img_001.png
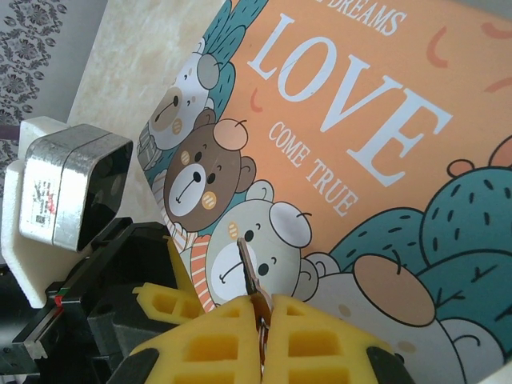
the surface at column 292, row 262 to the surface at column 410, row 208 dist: 4 cm.
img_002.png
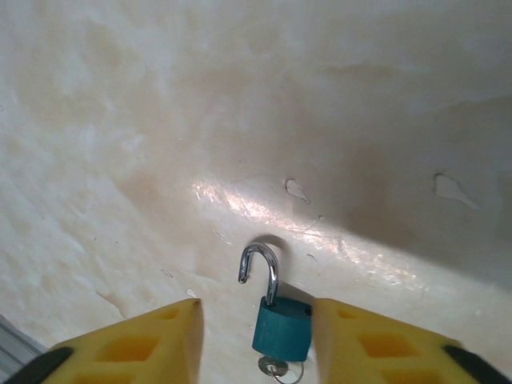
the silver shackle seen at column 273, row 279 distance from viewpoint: 13 cm.
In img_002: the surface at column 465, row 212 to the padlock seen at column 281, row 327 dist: 8 cm.
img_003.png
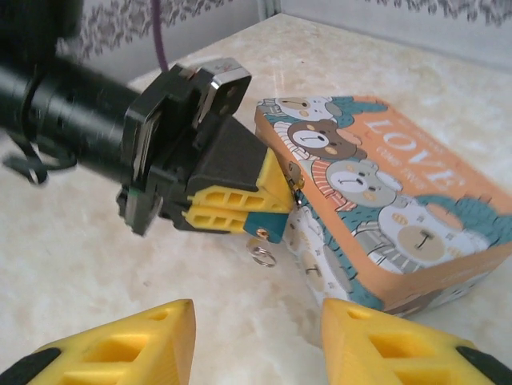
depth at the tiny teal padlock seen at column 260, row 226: 19 cm.
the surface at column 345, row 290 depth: 17 cm.
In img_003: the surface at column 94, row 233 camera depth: 32 cm.
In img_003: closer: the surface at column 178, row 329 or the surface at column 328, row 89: The surface at column 178, row 329.
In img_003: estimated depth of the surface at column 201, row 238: 30 cm.
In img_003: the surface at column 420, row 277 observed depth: 15 cm.
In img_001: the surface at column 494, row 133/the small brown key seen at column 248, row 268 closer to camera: The surface at column 494, row 133.
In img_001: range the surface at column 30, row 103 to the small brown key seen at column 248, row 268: 60 cm.
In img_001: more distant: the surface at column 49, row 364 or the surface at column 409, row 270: The surface at column 49, row 364.
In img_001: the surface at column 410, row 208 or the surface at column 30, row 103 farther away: The surface at column 30, row 103.
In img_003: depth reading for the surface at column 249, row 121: 42 cm.
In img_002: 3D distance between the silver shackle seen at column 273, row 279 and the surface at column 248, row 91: 8 cm.
